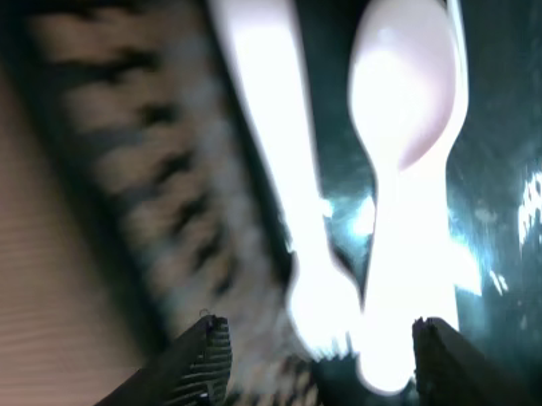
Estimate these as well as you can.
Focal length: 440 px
What lateral offset separates the white spoon at (410, 69) from the gripper's fingertips? Give it in centimeters. No need to be exact. Return JSON. Count left as positive. Answer: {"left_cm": -3}
Range to the white spoon at (410, 69)? Give it in centimeters. No need to be exact. Return JSON. Answer: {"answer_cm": 13}
How far vertically does the white spoon at (410, 69) sit from the gripper's forward line, in the gripper's own frame? Give it in centimeters. No need to be exact. Return JSON. Count down as positive. Answer: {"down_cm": -5}
